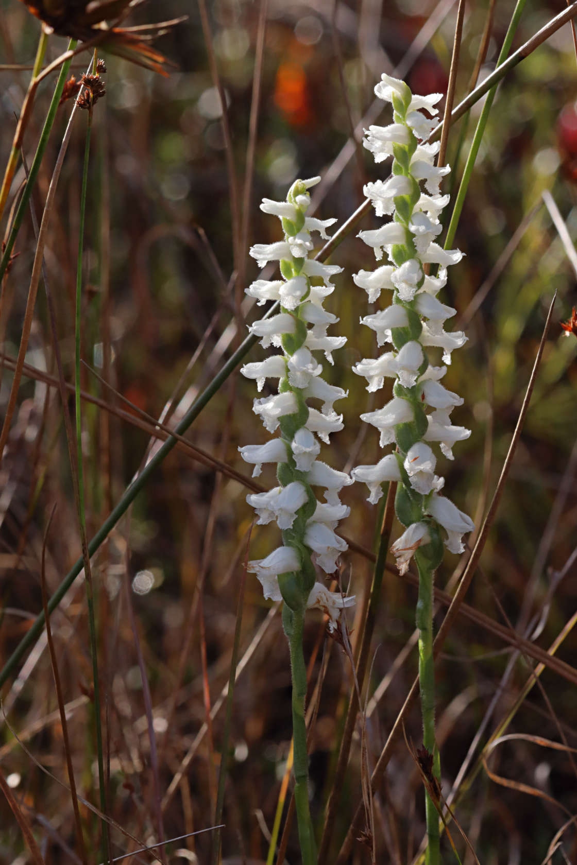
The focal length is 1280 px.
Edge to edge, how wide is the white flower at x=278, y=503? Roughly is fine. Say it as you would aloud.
nine millimetres
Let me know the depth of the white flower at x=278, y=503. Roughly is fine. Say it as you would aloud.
two hundred fifty-five millimetres
